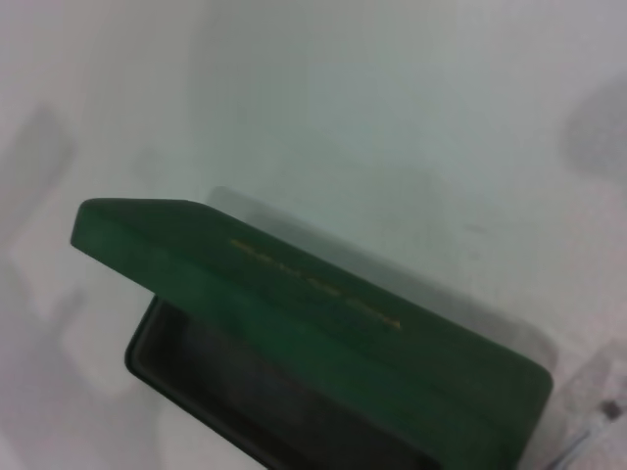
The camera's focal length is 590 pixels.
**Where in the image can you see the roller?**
no roller in view

